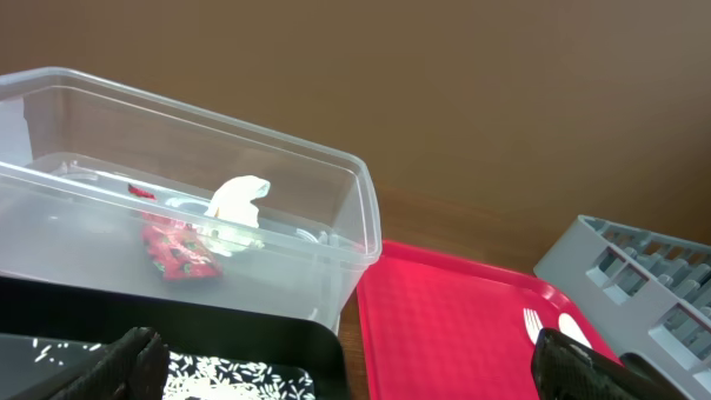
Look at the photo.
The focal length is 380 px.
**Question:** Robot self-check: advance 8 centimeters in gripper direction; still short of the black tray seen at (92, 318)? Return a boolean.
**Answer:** True

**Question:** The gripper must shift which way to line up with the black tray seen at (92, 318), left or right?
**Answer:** Left.

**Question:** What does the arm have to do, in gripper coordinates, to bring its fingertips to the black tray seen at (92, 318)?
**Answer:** 16.6 centimeters to the left, 9.6 centimeters down, 11.8 centimeters forward.

